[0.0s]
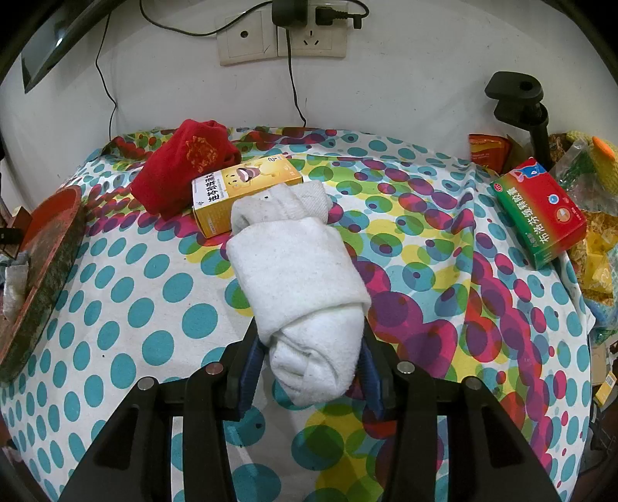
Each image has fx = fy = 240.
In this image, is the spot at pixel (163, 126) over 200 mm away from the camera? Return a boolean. true
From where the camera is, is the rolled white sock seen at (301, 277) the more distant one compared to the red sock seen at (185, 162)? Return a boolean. false
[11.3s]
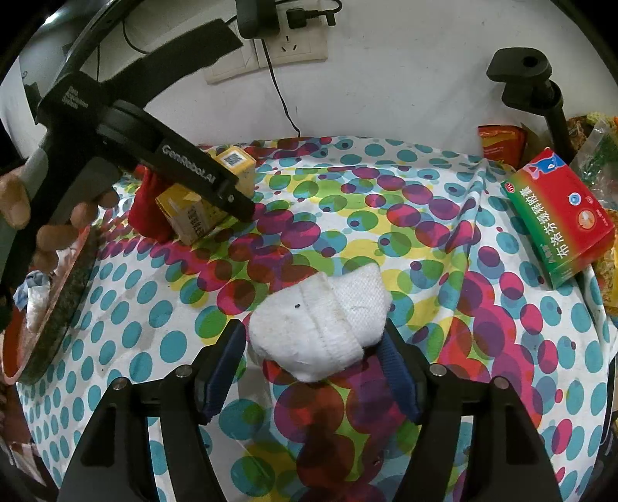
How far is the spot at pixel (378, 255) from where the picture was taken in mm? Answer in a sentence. Measured from the camera, the spot at pixel (378, 255) is 158 mm away.
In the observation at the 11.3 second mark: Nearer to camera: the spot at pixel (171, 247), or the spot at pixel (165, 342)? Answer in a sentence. Between the spot at pixel (171, 247) and the spot at pixel (165, 342), the one that comes first in depth is the spot at pixel (165, 342).
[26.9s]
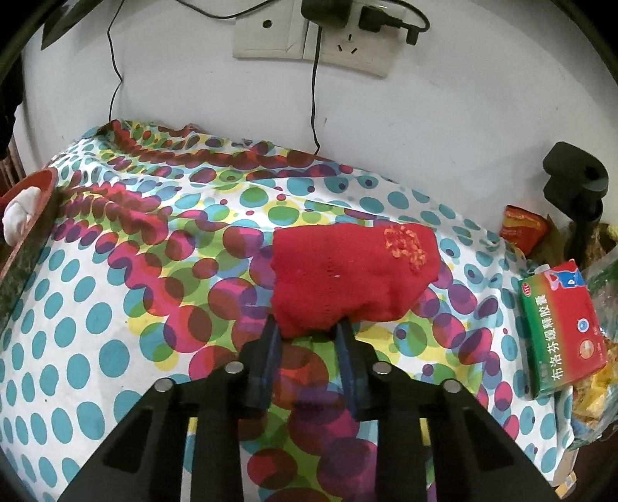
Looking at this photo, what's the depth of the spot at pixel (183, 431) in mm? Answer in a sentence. From where the picture was taken, the spot at pixel (183, 431) is about 54 mm away.
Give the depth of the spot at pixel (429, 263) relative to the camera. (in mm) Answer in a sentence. Along the camera's viewing axis, the spot at pixel (429, 263) is 114 mm out.
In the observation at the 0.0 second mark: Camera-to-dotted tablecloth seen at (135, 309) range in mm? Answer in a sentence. In camera coordinates, the dotted tablecloth seen at (135, 309) has a depth of 135 mm.
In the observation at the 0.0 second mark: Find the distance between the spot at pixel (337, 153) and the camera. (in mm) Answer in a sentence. Looking through the camera, the spot at pixel (337, 153) is about 259 mm away.
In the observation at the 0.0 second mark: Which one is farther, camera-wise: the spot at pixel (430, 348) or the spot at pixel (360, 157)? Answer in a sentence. Seen from the camera, of the spot at pixel (430, 348) and the spot at pixel (360, 157) the further one is the spot at pixel (360, 157).
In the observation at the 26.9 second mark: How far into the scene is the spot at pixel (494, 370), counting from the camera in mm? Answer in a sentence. The distance from the camera to the spot at pixel (494, 370) is 121 mm.
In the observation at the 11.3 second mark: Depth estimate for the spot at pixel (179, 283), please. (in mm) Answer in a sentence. Measured from the camera, the spot at pixel (179, 283) is 173 mm away.
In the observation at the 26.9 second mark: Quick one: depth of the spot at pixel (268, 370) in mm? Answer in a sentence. Relative to the camera, the spot at pixel (268, 370) sits at a depth of 78 mm.
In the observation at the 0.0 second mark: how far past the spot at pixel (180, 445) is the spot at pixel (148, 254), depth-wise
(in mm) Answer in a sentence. Relative to the spot at pixel (180, 445), the spot at pixel (148, 254) is further back by 86 mm.
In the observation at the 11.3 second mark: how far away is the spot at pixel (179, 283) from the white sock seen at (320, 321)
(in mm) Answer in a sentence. Between the white sock seen at (320, 321) and the spot at pixel (179, 283), the distance is 134 mm.
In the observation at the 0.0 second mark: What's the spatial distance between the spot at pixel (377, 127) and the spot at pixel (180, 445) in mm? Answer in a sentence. The spot at pixel (377, 127) and the spot at pixel (180, 445) are 380 mm apart.
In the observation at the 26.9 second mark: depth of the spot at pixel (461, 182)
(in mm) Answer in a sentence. The distance between the camera and the spot at pixel (461, 182) comes out to 216 mm.
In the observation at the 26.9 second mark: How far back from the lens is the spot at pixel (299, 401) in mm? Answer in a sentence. The spot at pixel (299, 401) lies at roughly 105 mm from the camera.
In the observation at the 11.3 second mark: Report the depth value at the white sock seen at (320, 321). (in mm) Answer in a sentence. The white sock seen at (320, 321) lies at roughly 96 mm from the camera.
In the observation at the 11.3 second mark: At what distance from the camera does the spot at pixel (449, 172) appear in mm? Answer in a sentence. The camera is separated from the spot at pixel (449, 172) by 210 mm.
